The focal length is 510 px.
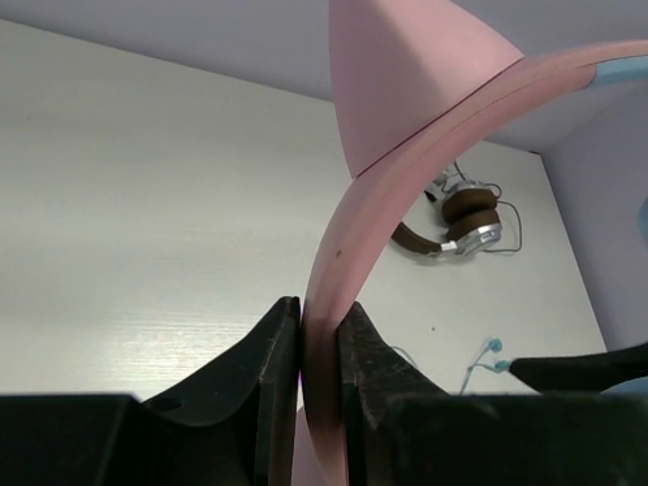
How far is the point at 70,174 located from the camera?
529 mm

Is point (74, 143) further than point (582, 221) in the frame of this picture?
No

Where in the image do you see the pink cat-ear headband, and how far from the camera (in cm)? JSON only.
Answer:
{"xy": [415, 155], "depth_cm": 11.1}

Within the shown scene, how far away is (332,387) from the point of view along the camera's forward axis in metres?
0.125

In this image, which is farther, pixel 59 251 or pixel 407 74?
pixel 59 251

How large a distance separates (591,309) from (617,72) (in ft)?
2.852

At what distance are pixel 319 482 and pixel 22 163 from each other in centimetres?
49.1

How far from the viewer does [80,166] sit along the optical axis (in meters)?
0.537

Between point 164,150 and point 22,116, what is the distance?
143mm

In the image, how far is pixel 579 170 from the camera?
0.932 meters

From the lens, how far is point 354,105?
0.408 feet

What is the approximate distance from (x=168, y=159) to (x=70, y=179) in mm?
108

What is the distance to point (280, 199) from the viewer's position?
2.119 ft

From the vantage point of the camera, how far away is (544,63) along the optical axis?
0.357ft

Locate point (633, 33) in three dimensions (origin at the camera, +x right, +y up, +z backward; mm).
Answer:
(452, 307, -729)

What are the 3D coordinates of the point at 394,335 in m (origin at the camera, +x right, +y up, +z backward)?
(0.090, -0.118, -0.643)

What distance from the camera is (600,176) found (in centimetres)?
89.5

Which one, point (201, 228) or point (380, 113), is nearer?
point (380, 113)
